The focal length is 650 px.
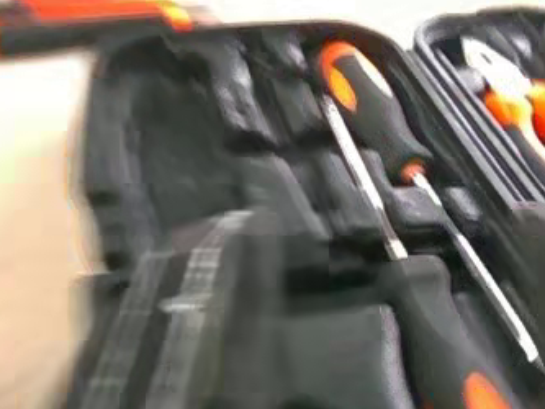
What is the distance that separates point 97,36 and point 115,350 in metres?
0.28

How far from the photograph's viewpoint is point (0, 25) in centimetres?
31.2

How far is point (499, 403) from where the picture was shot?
0.563 ft

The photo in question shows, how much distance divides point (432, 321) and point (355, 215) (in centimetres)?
4.7

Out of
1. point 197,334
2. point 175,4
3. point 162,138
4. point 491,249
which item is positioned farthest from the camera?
point 175,4

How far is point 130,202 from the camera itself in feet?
0.70

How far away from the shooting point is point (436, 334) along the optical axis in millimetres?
186

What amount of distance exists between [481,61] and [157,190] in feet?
0.53

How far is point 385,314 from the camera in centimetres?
19.1

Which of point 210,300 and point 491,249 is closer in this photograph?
point 210,300

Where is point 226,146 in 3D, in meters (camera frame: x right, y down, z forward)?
(-0.018, -0.024, 0.264)

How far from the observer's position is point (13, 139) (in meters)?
0.28

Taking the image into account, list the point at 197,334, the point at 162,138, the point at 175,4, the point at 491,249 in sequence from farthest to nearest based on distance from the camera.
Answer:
the point at 175,4, the point at 162,138, the point at 491,249, the point at 197,334

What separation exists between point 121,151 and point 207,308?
0.18 metres

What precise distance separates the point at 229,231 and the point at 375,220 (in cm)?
13.9

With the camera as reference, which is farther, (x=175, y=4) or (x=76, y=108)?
(x=175, y=4)

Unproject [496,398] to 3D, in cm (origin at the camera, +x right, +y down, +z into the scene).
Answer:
(6.0, 5.2, 17.2)

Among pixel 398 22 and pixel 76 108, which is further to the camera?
pixel 398 22

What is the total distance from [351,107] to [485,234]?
80mm

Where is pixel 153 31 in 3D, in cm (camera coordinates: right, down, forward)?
(-5.3, -7.8, 29.0)

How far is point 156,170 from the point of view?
0.25 m

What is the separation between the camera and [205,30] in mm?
293

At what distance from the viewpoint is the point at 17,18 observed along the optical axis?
31.7cm
